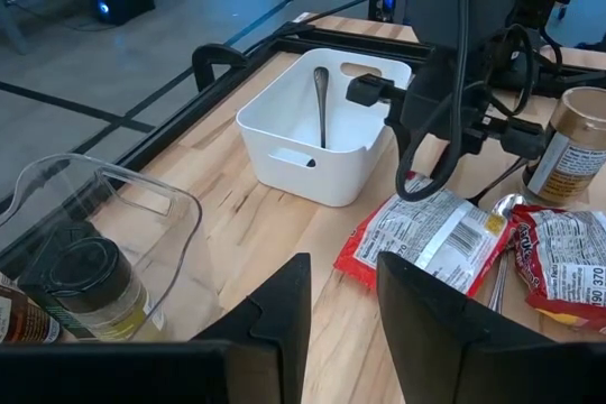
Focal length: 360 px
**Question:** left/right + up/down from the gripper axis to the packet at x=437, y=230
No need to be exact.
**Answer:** Go 9 cm to the right and 7 cm down.

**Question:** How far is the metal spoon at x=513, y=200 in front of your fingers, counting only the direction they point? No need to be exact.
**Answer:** 24 cm along the approach axis.

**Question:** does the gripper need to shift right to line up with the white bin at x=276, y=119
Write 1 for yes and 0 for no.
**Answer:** 0

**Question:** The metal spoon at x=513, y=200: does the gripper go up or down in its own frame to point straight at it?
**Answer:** It's down in the gripper's frame.

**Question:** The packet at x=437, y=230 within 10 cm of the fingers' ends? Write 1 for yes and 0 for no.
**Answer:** 0

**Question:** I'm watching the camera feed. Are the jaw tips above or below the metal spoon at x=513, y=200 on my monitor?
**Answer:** The jaw tips appear below the metal spoon at x=513, y=200 in the shot.

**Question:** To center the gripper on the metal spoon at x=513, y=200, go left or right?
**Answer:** My answer: right.

